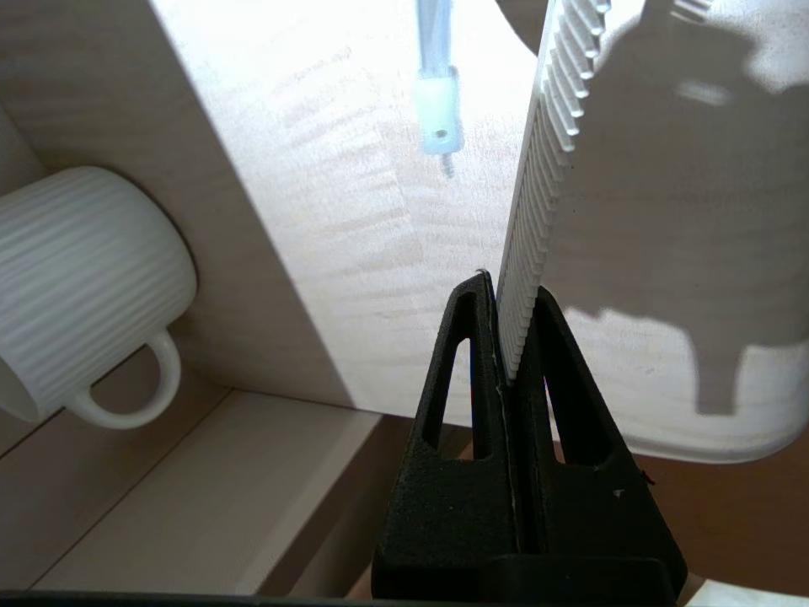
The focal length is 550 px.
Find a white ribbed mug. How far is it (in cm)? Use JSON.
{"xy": [56, 275], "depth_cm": 23.1}
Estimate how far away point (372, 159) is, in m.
0.196
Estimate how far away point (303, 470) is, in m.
0.279
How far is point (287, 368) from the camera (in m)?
0.303
